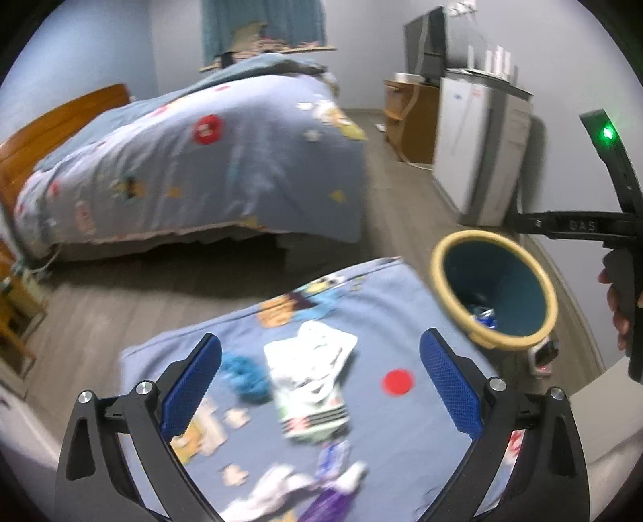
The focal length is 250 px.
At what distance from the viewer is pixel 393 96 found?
48.23 inches

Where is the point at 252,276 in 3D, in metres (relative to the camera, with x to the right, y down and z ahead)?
(-0.212, 0.035, 0.745)

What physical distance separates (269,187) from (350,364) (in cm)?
38.9

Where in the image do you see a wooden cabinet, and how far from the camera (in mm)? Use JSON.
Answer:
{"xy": [406, 112], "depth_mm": 1128}

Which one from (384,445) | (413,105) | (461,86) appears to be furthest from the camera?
(413,105)

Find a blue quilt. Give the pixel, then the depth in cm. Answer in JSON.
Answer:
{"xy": [193, 160], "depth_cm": 49.4}

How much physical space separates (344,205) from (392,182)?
750mm

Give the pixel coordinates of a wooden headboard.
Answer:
(52,124)

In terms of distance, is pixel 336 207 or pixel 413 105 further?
pixel 413 105

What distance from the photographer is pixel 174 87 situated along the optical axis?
215.8 centimetres

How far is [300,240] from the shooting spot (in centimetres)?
64.8

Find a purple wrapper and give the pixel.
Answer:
(325, 506)

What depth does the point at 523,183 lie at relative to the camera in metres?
0.716

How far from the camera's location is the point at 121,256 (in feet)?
2.819

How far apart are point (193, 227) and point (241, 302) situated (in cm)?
25.0

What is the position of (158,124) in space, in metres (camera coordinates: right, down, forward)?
(-0.432, -0.372, 0.469)

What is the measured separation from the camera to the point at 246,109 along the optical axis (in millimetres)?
447

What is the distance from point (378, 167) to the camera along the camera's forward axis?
4.241 feet

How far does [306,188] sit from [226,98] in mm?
308

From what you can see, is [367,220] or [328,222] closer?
[328,222]

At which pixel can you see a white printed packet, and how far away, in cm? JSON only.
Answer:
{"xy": [314, 381], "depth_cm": 26.4}

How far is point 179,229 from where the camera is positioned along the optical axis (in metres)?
0.586
